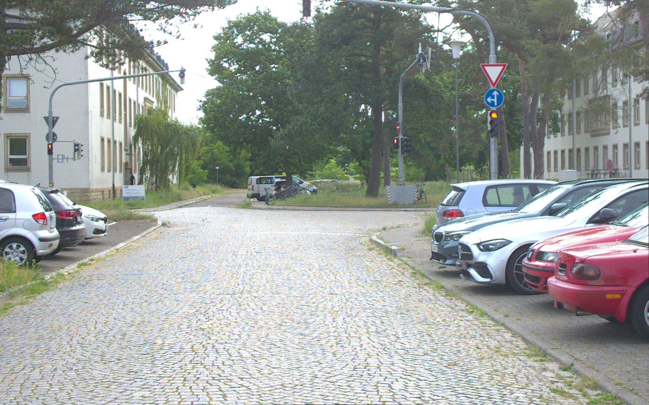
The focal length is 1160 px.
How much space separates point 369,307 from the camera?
532 inches

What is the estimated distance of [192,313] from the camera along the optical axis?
1274cm

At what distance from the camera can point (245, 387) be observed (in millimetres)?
8357

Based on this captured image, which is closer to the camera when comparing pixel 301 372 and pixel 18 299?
pixel 301 372

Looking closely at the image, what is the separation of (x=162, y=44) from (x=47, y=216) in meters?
18.4

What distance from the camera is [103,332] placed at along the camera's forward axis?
11.5 metres

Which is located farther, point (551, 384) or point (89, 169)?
point (89, 169)

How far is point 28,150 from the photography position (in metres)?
71.1

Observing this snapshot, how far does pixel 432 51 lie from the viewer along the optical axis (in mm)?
51415

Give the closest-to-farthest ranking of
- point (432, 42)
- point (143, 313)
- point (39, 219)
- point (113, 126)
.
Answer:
1. point (143, 313)
2. point (39, 219)
3. point (432, 42)
4. point (113, 126)

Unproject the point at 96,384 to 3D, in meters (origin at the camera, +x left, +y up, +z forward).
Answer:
(1.67, -1.37, 8.55)

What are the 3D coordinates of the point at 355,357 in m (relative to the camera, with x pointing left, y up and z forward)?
(-0.28, -1.35, 9.88)

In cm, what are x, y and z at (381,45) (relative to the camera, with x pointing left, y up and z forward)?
(-312, 801, 6101)

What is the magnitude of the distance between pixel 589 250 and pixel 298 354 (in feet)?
10.7

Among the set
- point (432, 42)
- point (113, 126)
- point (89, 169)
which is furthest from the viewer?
point (113, 126)

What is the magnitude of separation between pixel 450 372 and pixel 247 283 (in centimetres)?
754

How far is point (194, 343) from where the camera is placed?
10342 millimetres

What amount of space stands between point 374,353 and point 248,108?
2684 inches

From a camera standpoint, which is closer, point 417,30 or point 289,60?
point 417,30

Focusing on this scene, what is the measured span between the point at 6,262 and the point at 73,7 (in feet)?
78.0

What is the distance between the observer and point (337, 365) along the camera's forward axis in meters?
9.43

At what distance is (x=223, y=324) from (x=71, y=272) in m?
8.25

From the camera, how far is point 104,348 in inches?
409
